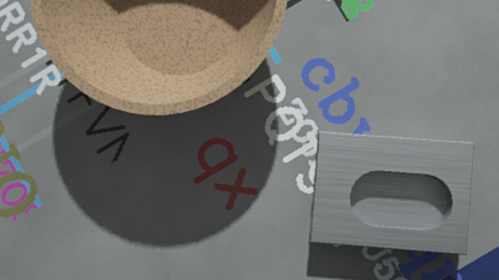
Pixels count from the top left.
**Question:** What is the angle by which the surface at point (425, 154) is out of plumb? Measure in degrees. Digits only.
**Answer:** 90

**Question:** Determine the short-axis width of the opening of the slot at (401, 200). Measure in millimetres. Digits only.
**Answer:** 27

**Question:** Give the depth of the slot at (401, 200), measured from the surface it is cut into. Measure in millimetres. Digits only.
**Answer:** 10

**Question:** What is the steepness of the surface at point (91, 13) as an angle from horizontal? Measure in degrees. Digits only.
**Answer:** 54

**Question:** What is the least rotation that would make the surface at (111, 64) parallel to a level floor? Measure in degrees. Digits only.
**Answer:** 54

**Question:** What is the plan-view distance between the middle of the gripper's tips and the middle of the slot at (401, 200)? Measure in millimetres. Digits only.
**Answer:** 88

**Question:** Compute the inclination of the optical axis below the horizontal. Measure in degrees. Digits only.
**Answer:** 81

